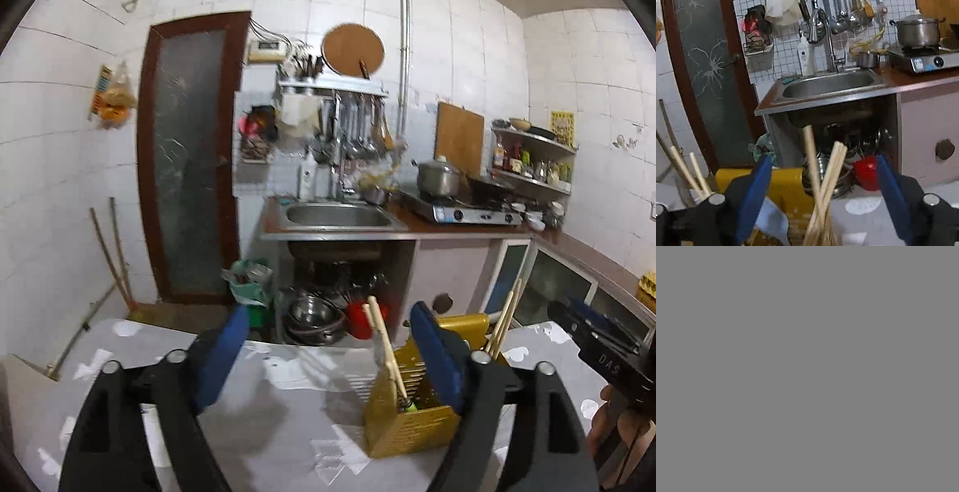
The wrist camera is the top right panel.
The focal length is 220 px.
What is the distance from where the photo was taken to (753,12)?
47.45 inches

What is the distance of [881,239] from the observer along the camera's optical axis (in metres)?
0.275

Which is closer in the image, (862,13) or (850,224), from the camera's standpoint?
(850,224)

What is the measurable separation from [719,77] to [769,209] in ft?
4.836

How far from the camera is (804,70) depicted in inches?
54.00

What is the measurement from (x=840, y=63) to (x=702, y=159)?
1414 mm

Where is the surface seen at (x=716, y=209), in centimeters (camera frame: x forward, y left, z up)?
(7.3, 3.4, -3.3)

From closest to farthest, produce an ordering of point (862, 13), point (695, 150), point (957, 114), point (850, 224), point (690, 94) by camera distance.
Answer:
point (850, 224), point (957, 114), point (862, 13), point (690, 94), point (695, 150)

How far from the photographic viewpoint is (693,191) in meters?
0.458

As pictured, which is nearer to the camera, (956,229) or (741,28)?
(956,229)

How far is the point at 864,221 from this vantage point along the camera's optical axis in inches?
12.35

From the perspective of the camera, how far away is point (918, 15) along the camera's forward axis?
36.50 inches

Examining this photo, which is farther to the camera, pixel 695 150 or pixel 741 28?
pixel 695 150

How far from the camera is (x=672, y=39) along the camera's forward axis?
136.9 cm

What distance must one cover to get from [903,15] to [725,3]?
3.988 feet

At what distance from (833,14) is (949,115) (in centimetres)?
89.6

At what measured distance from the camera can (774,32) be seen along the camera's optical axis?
132.7 cm

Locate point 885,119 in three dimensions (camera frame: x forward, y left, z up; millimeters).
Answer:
(1085, -402, 16)

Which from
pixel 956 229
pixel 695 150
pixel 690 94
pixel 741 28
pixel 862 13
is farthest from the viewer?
pixel 695 150

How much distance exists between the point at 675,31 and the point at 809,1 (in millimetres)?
1040

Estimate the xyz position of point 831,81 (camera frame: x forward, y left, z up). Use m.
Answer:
(1.147, -0.129, 0.222)

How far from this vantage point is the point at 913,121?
0.976 meters

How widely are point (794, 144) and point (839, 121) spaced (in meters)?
0.357
